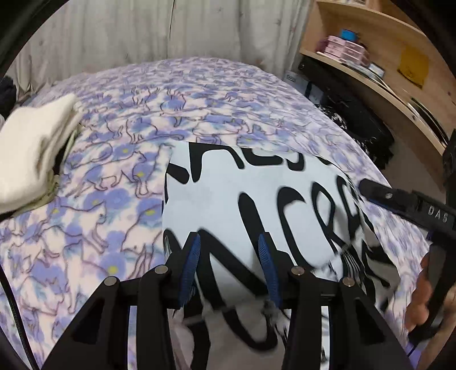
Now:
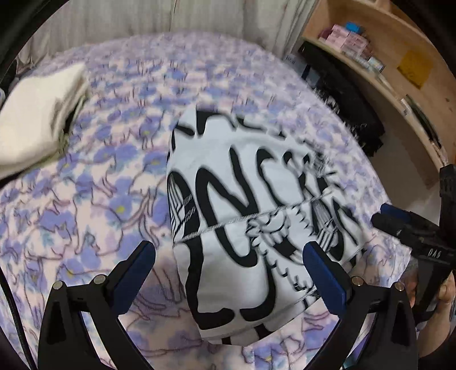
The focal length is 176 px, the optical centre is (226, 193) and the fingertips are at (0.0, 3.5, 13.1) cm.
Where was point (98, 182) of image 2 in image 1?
[87, 235]
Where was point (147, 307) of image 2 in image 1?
out of view
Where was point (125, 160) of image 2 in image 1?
[116, 209]
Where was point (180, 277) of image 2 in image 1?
[184, 357]
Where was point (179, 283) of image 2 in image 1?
[183, 361]
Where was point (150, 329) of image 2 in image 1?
out of view
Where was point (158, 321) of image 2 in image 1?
out of view
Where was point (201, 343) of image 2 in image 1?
out of view
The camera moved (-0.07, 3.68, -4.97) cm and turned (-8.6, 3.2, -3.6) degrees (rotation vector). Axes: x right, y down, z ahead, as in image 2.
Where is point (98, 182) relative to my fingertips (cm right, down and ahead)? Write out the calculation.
Match in image 1: (87, 235)
Lens distortion: too large to triangulate
Depth ~ 23.2 cm
Right of the camera ~ -21.1 cm
Down from the camera ~ -1.8 cm
From the fingertips = (right, down, depth) - fingertips = (-21.1, -1.8, 23.2) - (0.0, 3.5, 13.1) = (-21.1, -5.3, 10.1) cm
Would closing now pinch that exact spot? no
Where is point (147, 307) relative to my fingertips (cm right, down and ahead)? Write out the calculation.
Match in image 1: out of view, so can't triangulate
Depth ~ 16.9 cm
Right of the camera ~ -9.9 cm
Down from the camera ~ 14.3 cm
From the fingertips = (right, down, depth) - fingertips = (-9.9, 14.3, 16.9) - (0.0, 3.5, 13.1) = (-9.9, 10.8, 3.8) cm
Would closing now pinch that exact spot? no
